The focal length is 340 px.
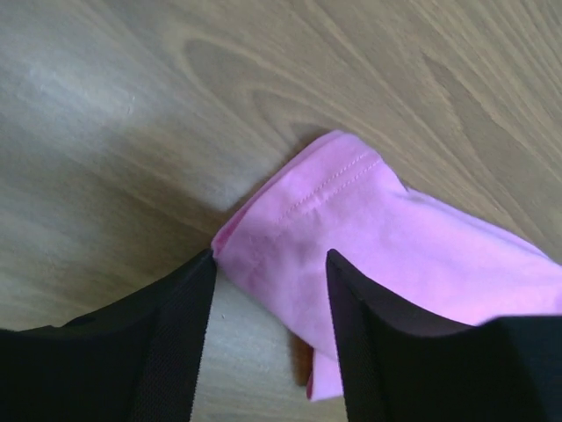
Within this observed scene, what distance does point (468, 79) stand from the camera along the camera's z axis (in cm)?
20.2

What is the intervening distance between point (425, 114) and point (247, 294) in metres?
0.139

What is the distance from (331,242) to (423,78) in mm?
107

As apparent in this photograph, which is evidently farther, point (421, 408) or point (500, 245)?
point (500, 245)

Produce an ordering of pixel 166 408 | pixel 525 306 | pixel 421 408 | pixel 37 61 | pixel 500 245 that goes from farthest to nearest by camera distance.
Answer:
1. pixel 525 306
2. pixel 500 245
3. pixel 37 61
4. pixel 166 408
5. pixel 421 408

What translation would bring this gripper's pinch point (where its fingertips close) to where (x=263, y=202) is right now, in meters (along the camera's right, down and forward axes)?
(-0.002, -0.024, 0.006)

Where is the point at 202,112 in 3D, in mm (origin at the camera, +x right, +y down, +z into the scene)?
(-34, -43, 145)

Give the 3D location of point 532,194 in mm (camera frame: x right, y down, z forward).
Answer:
(179, -15, 244)

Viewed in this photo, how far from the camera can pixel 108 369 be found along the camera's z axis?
6.2 centimetres

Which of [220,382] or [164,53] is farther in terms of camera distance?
[220,382]

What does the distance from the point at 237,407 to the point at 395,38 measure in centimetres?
20.7

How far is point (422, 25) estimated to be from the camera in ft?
0.599

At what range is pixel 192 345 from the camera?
11.4 cm

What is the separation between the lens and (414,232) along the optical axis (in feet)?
0.558

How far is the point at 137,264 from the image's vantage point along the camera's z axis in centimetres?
14.4

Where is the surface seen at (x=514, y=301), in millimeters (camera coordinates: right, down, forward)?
(148, 55, 218)

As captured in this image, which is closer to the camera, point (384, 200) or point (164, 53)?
point (164, 53)

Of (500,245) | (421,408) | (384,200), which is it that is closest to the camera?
(421,408)

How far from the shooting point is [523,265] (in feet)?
0.681

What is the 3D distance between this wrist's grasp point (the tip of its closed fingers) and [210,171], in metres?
0.045

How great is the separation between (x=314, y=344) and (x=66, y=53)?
162mm

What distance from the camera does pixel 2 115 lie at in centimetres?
11.8

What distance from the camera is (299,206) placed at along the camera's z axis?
0.516 ft

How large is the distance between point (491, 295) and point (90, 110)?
0.767 ft

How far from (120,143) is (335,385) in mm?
159

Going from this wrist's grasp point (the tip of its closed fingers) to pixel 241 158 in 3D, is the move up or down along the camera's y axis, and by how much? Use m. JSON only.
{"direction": "up", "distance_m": 0.044}

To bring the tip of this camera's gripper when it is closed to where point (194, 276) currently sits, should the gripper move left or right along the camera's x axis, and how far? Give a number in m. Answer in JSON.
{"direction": "left", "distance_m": 0.024}
